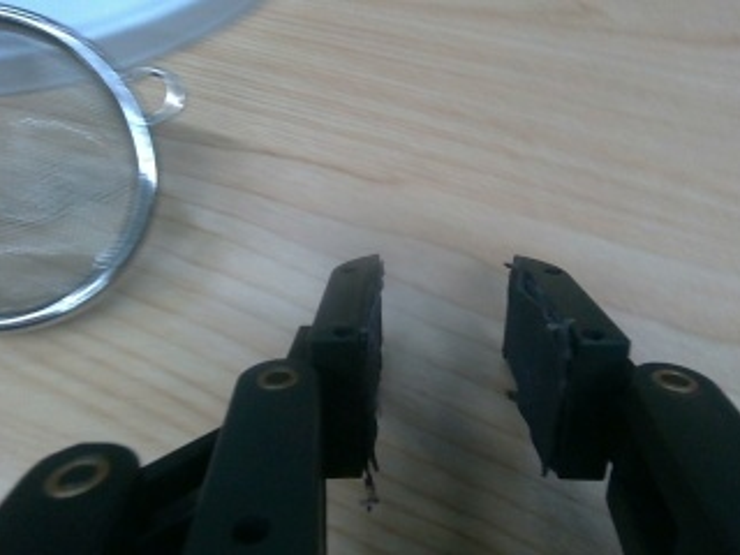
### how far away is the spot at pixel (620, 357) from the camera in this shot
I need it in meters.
Approximately 0.069 meters.

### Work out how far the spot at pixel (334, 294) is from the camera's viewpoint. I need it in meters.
Approximately 0.086 meters.

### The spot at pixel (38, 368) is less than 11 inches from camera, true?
Yes.

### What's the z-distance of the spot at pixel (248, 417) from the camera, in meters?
Approximately 0.063 meters.

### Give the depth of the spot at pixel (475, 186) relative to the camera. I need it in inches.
Approximately 5.4 inches.

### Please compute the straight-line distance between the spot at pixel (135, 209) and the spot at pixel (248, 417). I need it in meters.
Approximately 0.095 meters.

